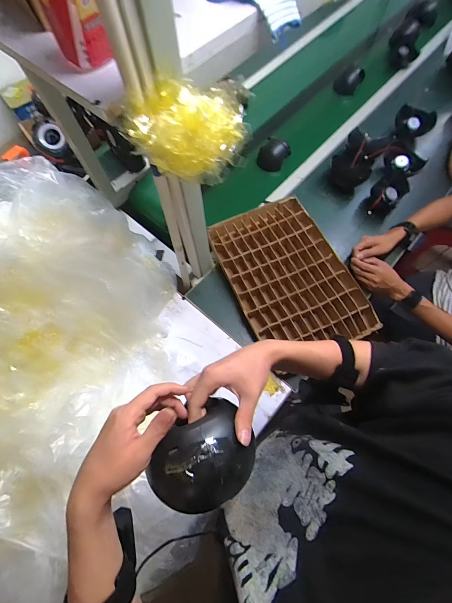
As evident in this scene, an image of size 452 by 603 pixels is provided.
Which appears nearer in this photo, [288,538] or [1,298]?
[288,538]

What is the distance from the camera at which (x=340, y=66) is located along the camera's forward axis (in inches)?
44.86

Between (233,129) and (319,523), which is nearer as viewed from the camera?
(319,523)

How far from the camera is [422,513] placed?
0.204 metres

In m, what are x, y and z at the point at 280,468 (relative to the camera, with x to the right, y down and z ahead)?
(0.073, 0.222, 0.368)

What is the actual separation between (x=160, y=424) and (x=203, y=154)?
11.73 inches

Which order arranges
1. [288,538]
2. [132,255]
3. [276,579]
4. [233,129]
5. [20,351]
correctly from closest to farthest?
[276,579] → [288,538] → [233,129] → [20,351] → [132,255]

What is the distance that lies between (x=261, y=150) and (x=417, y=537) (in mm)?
1047

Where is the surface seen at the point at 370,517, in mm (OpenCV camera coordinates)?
(121, 180, 230)

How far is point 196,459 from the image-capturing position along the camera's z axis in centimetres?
27.8

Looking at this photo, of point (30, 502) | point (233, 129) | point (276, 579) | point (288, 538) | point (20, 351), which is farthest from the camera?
point (20, 351)

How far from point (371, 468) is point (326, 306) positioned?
517mm

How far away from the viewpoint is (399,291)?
0.761 m

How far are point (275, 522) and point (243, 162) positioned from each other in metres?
1.042

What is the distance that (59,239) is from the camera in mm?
730

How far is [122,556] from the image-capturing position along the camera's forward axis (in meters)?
0.299

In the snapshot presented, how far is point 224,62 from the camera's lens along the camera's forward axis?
450mm

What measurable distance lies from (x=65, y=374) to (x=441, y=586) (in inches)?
27.40

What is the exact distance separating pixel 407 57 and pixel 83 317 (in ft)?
5.080

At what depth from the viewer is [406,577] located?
0.620 ft

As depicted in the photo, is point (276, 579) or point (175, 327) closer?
point (276, 579)

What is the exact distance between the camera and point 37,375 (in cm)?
63.5

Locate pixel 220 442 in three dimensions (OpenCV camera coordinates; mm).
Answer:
(-6, 149, 292)
